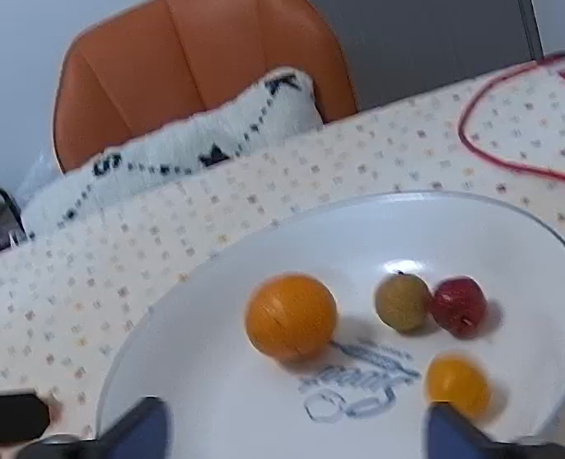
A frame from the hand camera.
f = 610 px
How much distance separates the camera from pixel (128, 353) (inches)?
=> 11.3 in.
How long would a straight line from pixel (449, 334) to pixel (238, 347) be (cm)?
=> 10.7 cm.
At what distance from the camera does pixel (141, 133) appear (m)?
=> 0.998 m.
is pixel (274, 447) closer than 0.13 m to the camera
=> No.
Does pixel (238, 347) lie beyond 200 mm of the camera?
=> Yes.
